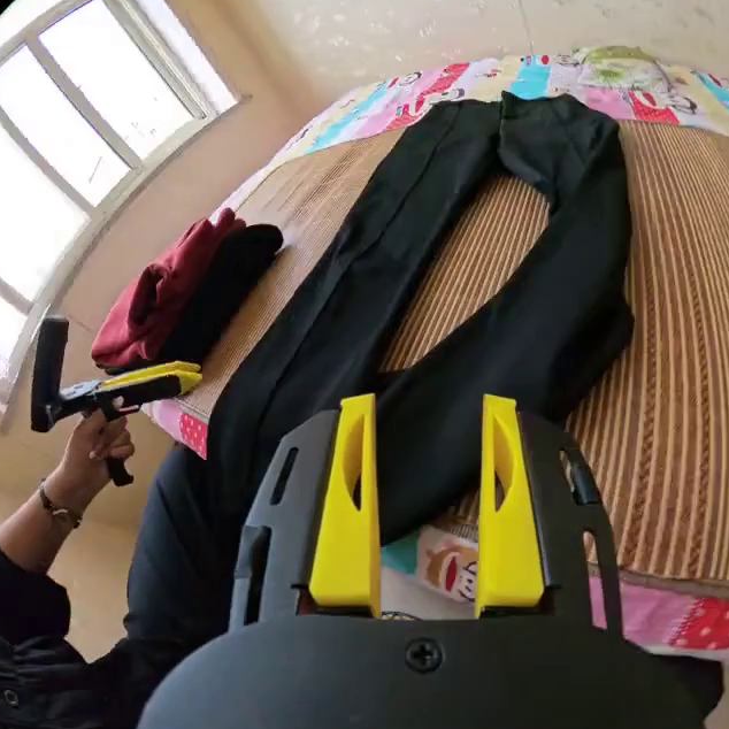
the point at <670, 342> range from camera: 19.5 cm
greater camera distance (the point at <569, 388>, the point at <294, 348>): The point at <294, 348>
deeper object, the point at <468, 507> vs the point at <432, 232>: The point at <432, 232>
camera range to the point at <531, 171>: 40.1 cm
